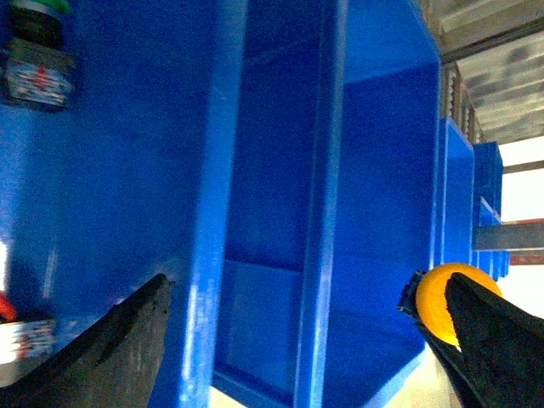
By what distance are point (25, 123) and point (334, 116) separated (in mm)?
228

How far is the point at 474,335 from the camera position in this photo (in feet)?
0.28

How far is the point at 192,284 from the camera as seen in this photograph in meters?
0.14

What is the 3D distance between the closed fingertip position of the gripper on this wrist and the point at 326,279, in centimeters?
15.1

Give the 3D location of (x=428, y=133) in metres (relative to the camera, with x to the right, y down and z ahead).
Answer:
(0.246, -0.117, 0.532)

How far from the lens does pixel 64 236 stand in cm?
25.0

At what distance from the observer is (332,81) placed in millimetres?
250

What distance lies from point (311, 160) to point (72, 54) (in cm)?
19.3

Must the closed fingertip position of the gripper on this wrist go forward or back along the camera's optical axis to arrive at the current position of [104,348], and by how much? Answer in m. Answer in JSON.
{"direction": "back", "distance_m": 0.033}

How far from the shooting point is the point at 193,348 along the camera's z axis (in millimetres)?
144

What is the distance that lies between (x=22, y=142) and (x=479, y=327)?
0.30 metres

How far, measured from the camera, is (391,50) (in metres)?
0.54

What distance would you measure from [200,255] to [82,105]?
0.17 meters

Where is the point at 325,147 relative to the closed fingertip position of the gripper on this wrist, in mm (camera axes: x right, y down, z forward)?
(30, -65, 146)

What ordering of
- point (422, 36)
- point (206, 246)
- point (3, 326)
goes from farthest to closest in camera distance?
point (422, 36), point (3, 326), point (206, 246)

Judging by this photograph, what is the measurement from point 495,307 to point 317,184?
0.17 meters

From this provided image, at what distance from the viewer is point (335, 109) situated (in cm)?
25.1

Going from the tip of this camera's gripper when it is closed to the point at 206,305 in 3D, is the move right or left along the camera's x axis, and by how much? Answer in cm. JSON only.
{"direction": "left", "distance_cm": 3.8}

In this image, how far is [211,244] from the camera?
0.15 m

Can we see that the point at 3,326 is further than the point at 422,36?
No

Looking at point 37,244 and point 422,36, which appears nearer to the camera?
point 37,244

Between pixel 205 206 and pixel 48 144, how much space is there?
0.18 metres

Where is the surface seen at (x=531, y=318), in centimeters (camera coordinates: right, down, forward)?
(6.1, 2.6, 7.9)

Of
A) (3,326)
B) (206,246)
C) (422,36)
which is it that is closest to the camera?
(206,246)

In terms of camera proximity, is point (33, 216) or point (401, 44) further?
point (401, 44)

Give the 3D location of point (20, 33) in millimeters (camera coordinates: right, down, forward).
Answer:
(-167, -116, 224)

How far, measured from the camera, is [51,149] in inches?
10.17
